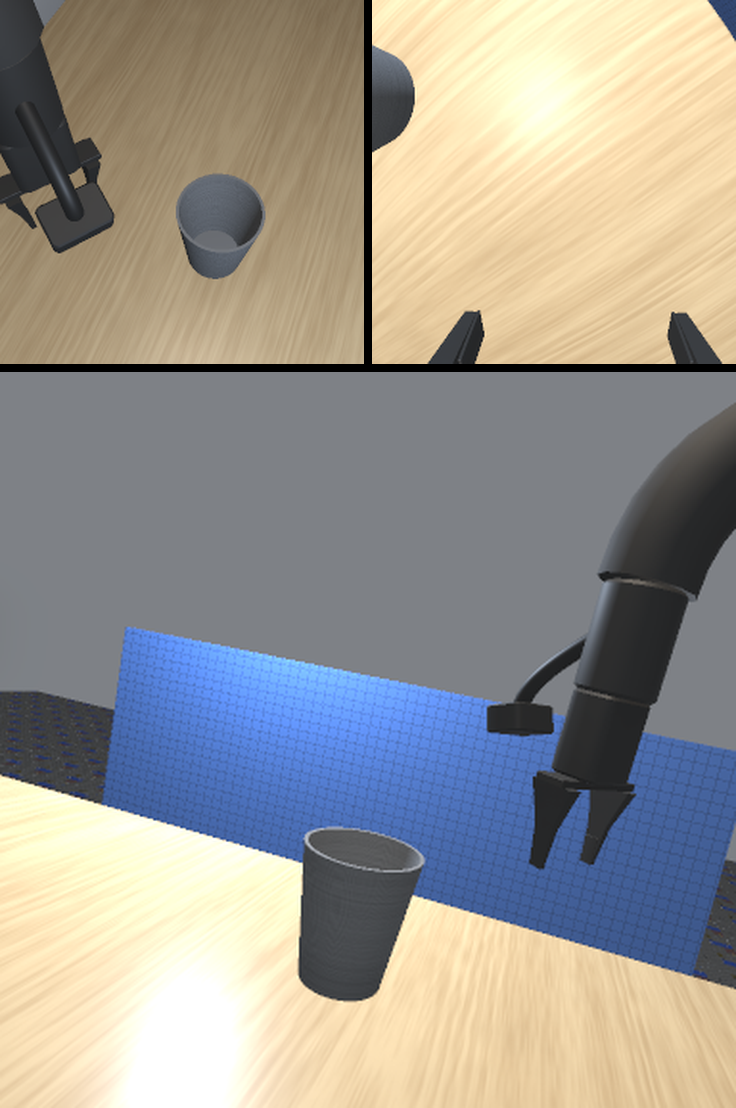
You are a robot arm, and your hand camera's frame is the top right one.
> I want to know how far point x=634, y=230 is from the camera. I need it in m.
0.205 m from the camera.
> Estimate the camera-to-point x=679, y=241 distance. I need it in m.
The depth is 0.205 m.
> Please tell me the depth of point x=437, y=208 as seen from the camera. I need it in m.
0.212 m.
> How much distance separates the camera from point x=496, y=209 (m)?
The camera is 0.209 m from point x=496, y=209.
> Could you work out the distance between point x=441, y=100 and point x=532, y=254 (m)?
Roughly 0.112 m in a straight line.
